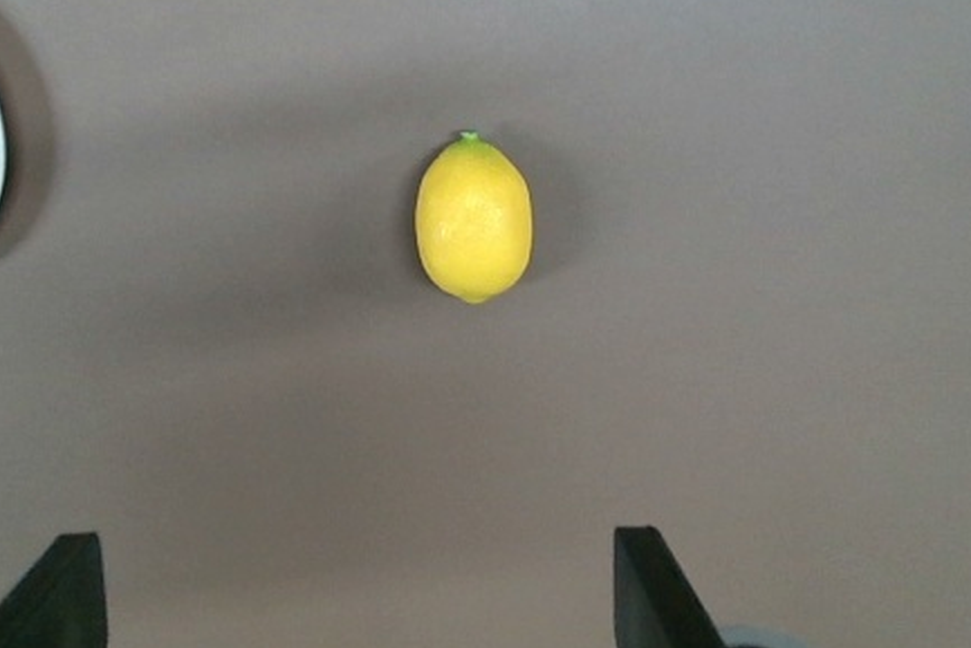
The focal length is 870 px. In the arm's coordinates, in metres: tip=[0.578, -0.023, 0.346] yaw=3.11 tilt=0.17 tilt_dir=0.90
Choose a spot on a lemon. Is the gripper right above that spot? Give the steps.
Lemon: at (474, 220)
Spot straight below the gripper: (449, 200)
Offset right in the picture ≈ 0.013 m
Offset up in the picture ≈ -0.009 m
Picture right, in the arm's axes = (cos(yaw), sin(yaw)) = (cos(3.11), sin(3.11)) = (-1.000, 0.032)
Picture up, in the arm's axes = (-sin(yaw), cos(yaw)) = (-0.032, -1.000)
Move = offset right × picture right + offset up × picture up = 0.013 × (-1.000, 0.032) + (-0.009) × (-0.032, -1.000) = (-0.013, 0.009) m
Target = tip + move = (0.578, -0.023) + (-0.013, 0.009) = (0.565, -0.014) m
Length of the move = √((-0.013)² + 0.009²) = 0.016 m
Lined up (within 0.02 m)? 0.016 < 0.02, so yes
